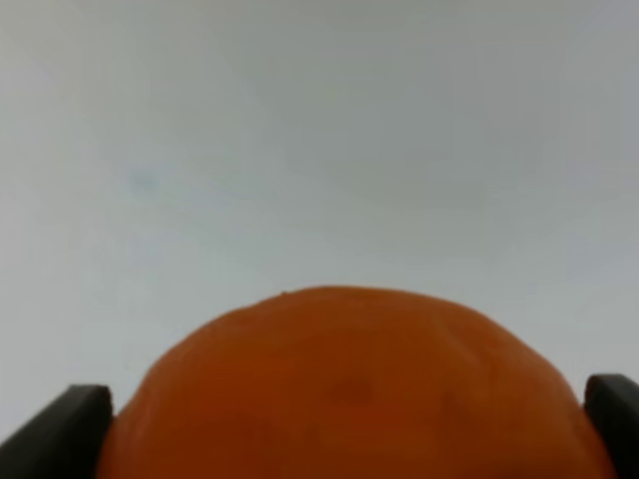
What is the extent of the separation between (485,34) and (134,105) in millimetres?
124

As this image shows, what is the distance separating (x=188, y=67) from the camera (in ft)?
0.876

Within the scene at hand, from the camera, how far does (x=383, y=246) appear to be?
10.79 inches

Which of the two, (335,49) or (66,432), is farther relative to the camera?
(335,49)

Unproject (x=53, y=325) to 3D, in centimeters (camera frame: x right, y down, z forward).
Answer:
(-9.9, 3.2, 29.1)

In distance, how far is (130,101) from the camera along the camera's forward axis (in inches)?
10.66

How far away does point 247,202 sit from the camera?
0.904ft

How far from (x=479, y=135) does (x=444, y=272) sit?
0.164ft

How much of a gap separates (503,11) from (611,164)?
0.064 metres

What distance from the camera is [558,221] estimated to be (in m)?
0.267

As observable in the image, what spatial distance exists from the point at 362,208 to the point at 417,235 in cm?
2.2

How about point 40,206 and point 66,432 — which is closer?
point 66,432

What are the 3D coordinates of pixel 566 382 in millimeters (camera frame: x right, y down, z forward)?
(84, 49, 263)

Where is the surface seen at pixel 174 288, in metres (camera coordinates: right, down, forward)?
(-0.053, 0.018, 0.284)

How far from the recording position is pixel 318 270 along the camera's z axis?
27.8 centimetres

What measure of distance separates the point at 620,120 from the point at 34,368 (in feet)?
0.754

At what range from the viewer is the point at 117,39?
0.874 ft

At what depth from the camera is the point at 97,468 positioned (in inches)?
4.42

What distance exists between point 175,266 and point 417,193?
9.2 centimetres

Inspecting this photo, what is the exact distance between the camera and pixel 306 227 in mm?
275

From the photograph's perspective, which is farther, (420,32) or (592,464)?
(420,32)
